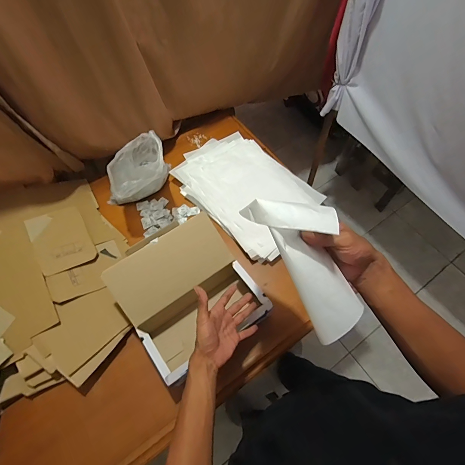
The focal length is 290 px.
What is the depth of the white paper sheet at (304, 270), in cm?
34.3
